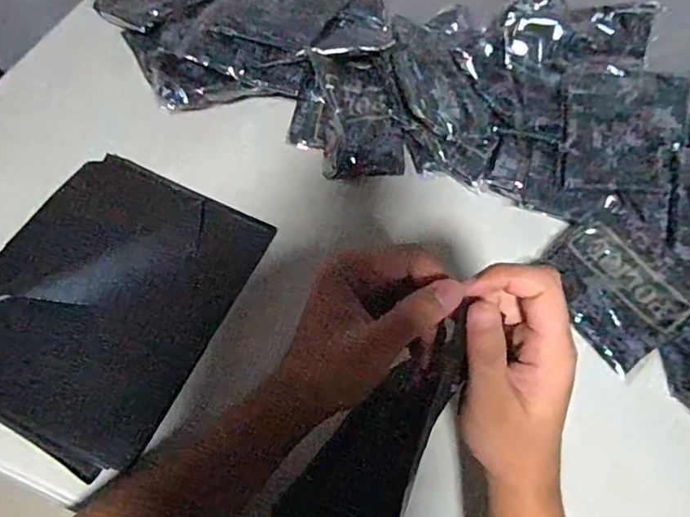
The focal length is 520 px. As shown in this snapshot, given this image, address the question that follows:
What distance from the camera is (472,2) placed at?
2.059 feet

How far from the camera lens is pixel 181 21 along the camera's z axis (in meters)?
0.592

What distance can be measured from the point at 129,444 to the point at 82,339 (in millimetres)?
100

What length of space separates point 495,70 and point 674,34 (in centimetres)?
17.5

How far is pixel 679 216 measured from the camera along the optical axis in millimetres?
548

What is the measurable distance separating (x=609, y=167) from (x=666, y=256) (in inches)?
4.04

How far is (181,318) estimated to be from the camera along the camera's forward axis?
17.73 inches

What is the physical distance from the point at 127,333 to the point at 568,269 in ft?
1.375

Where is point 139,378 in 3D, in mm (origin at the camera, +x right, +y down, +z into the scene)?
(-175, 102, 421)

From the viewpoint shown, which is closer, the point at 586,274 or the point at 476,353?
the point at 476,353

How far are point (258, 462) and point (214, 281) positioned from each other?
170mm

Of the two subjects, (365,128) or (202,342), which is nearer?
(202,342)

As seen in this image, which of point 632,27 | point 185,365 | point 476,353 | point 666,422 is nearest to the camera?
point 476,353

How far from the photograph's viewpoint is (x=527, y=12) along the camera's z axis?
560 mm

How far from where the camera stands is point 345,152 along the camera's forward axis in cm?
56.2

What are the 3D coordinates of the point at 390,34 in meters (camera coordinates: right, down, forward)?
(0.044, -0.229, 0.562)

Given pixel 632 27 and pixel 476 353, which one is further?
pixel 632 27

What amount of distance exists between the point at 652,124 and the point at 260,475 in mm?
512

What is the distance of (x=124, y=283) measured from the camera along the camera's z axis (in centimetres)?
44.7

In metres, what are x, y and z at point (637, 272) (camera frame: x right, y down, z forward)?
(0.277, 0.015, 0.521)

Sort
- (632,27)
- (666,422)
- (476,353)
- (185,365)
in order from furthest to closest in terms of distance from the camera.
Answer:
(632,27) → (666,422) → (185,365) → (476,353)

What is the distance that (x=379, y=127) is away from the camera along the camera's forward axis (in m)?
0.584

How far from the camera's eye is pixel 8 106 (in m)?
0.595
